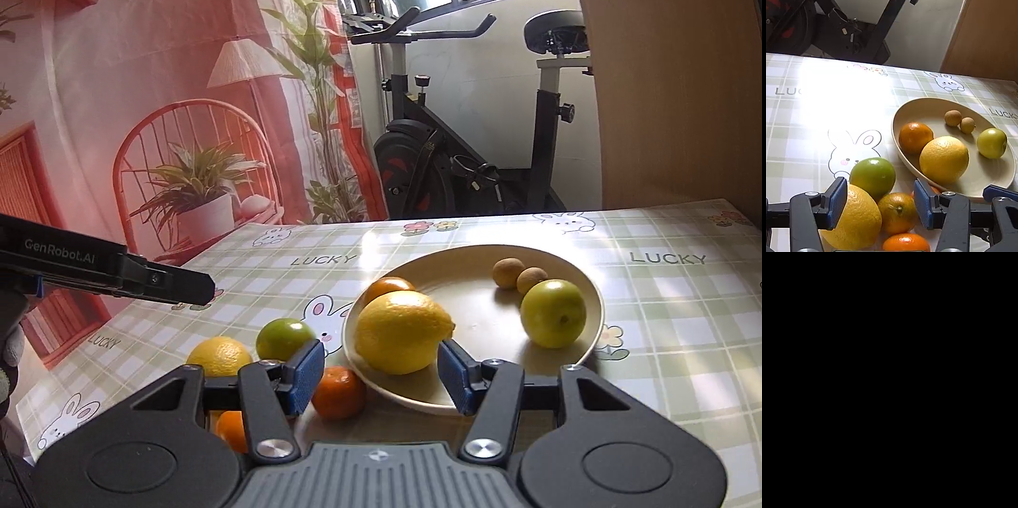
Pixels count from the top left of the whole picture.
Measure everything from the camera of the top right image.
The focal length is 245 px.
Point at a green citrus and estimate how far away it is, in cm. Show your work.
Pixel: (873, 175)
Edge pixels: (856, 163), (892, 188)
Span in pixels = √((892 - 856)² + (188 - 163)²) = 44 px
Actual span ≈ 4.4 cm
Depth = focal length × actual span / span in pixels = 245 × 4.4 / 44 = 24.5 cm
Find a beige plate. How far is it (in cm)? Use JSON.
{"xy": [998, 176], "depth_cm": 31.2}
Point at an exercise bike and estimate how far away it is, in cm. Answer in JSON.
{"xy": [831, 15], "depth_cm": 83.5}
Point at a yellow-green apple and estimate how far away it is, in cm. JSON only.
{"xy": [992, 143], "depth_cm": 31.9}
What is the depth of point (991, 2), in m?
0.551
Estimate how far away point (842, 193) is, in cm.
12.7
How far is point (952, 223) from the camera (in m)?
0.077
